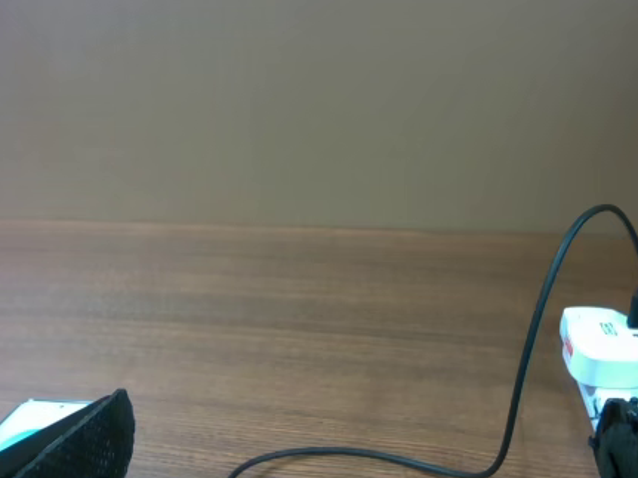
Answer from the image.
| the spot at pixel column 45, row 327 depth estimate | 48 cm |
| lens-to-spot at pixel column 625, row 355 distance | 30 cm |
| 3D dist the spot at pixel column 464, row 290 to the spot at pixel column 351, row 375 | 17 cm |
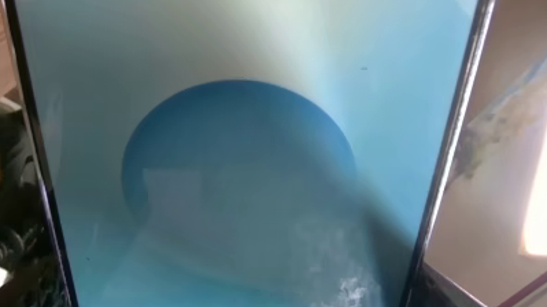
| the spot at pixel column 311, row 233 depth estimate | 8 cm |
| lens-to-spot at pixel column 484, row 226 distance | 254 cm |
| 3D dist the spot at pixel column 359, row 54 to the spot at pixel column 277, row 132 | 2 cm |
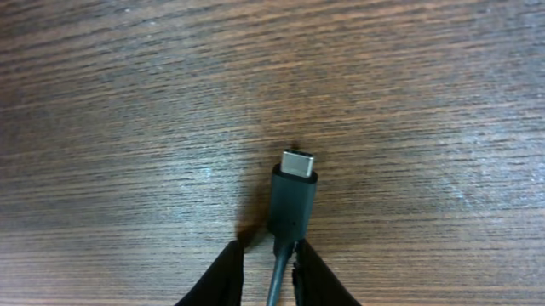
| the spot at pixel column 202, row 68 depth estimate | 7 cm |
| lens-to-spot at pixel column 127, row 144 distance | 8 cm |
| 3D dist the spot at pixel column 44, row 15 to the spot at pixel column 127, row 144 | 4 cm |
